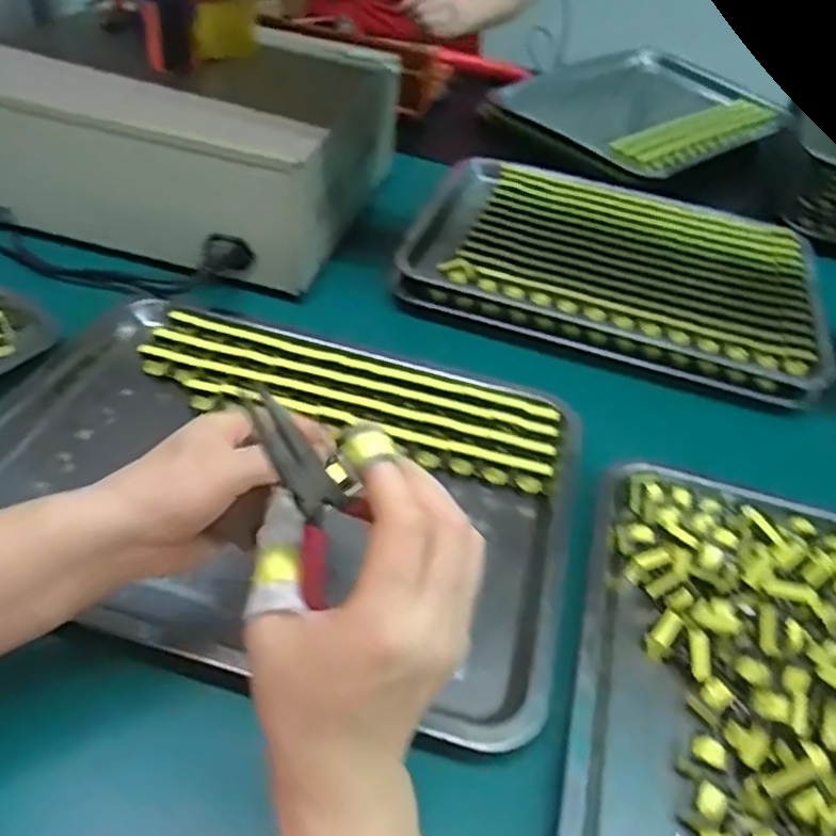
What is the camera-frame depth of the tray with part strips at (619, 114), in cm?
100.4
